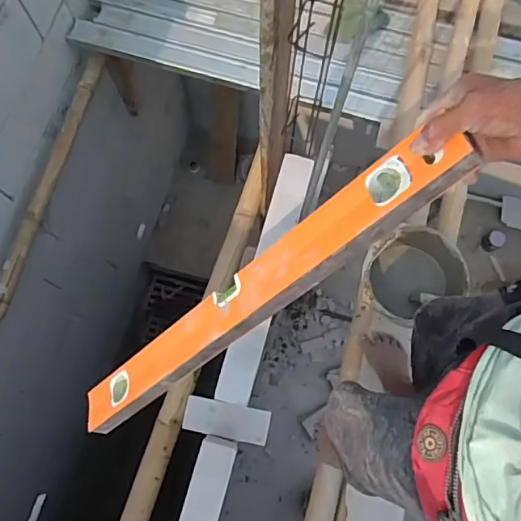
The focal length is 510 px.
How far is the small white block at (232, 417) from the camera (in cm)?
119.8
